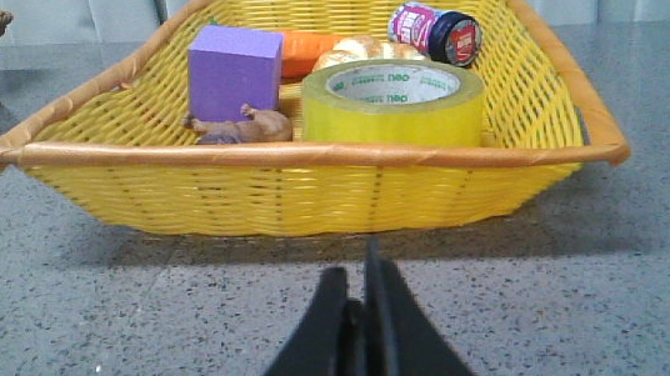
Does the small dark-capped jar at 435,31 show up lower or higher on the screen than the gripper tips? The small dark-capped jar at 435,31 is higher in the picture.
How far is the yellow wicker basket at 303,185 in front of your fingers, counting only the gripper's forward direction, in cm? Looking down the gripper's axis, the fingertips are behind the yellow wicker basket at 303,185 by 16.6 cm.
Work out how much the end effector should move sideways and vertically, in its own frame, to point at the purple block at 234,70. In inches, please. The sideways and vertical offset from the gripper's axis to the purple block at 234,70 is 3.4 in to the left and 1.3 in down.
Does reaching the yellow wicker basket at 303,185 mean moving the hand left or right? Relative to the end effector, the yellow wicker basket at 303,185 falls on the left.
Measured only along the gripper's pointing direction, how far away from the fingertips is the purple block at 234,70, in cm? The approach depth from the fingertips to the purple block at 234,70 is about 31.9 cm.
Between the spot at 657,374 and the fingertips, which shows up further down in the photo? The spot at 657,374 is further down in the photo.
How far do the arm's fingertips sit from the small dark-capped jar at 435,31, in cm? Measured at the fingertips, my distance to the small dark-capped jar at 435,31 is 43.3 cm.
